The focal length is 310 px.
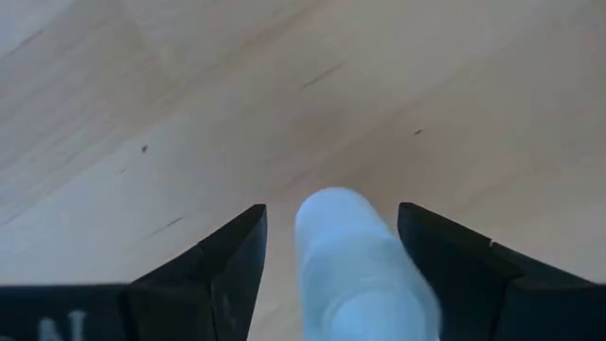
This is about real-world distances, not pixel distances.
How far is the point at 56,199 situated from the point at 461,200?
163 mm

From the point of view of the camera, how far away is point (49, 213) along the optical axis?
0.120 metres

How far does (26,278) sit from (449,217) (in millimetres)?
179

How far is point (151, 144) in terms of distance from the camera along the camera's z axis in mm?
116

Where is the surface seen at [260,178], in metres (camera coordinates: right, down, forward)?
(-0.016, 0.004, 0.121)

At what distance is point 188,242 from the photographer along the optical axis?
0.411 ft

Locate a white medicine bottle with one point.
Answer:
(352,270)

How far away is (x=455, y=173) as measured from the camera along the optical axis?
0.124 meters

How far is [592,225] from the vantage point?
0.132m

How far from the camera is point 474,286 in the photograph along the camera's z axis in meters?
0.064

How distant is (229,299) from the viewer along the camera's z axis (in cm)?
6.9

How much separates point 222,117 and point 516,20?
115mm

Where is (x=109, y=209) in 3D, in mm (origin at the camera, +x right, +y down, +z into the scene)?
(-77, 17, 121)

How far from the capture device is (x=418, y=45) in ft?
0.369

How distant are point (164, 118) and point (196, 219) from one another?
0.135 feet
